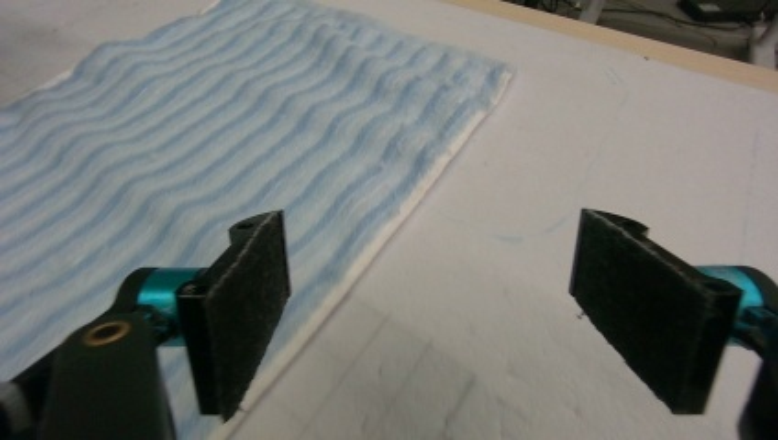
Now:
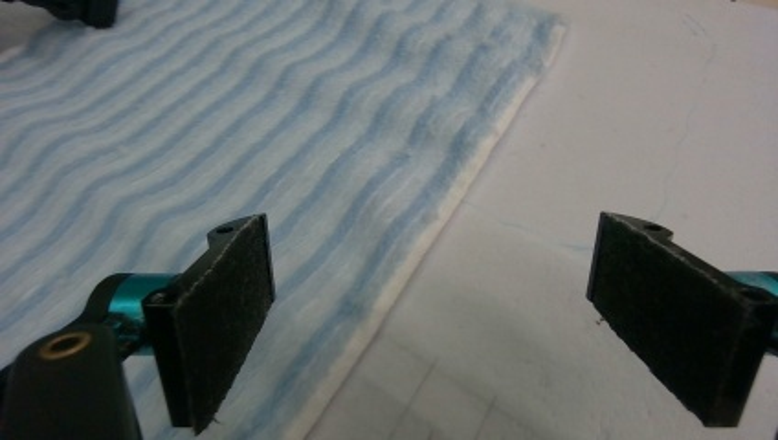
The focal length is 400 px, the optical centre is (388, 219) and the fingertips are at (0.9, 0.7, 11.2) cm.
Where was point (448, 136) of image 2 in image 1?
[412, 154]
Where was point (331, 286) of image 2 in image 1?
[314, 259]
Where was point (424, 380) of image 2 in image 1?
[380, 328]
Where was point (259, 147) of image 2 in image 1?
[264, 158]
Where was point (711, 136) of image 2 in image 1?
[616, 160]
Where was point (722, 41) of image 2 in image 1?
[634, 89]
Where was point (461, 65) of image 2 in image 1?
[427, 100]
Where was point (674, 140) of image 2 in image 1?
[587, 161]
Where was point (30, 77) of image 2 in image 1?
[75, 99]
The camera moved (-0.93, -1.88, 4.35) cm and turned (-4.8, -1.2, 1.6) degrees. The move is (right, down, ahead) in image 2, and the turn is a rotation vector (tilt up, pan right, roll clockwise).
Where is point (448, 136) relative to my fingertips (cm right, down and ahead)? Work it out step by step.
Match in image 1: (412, 154)
Lens distortion: small
Without the rotation = (412, 154) rotated by (4.8, 1.2, -1.6) degrees = (419, 118)
Shift in x = 419 - 448 = -29 px
Pixels from centre = 419 - 388 = 31 px
Depth = (focal length * move right - pixels from centre * move ahead) / shift = (400 * (-0.93) - 31 * 4.35) / (-29) = (-372 - 134.85) / (-29) = -506.85 / (-29) = 17.5 cm
Right of the camera = (x - centre x) * depth / focal length = (448 - 388) * 17.5 / 400 = 2.6 cm
Down from the camera = (y - centre y) * depth / focal length = (136 - 219) * 17.5 / 400 = -3.6 cm
From the fingertips = (right, down, depth) - fingertips = (2.6, -3.6, 17.5) - (0.9, 0.7, 11.2) = (1.7, -4.3, 6.3) cm
Would closing now pinch that exact spot? no
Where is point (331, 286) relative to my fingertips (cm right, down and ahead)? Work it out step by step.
Match in image 1: (314, 259)
Lens distortion: small
Without the rotation = (314, 259) rotated by (4.8, 1.2, -1.6) degrees = (324, 227)
Shift in y = 227 - 286 = -59 px
Pixels from centre = 227 - 219 = 8 px
Depth = (focal length * move down - pixels from centre * move ahead) / shift = (400 * (-1.88) - 8 * 4.35) / (-59) = (-752 - 34.8) / (-59) = -786.8 / (-59) = 13.3 cm
Right of the camera = (x - centre x) * depth / focal length = (331 - 388) * 13.3 / 400 = -1.9 cm
Down from the camera = (y - centre y) * depth / focal length = (286 - 219) * 13.3 / 400 = 2.2 cm
From the fingertips = (right, down, depth) - fingertips = (-1.9, 2.2, 13.3) - (0.9, 0.7, 11.2) = (-2.8, 1.5, 2.1) cm
Would closing now pinch that exact spot? no
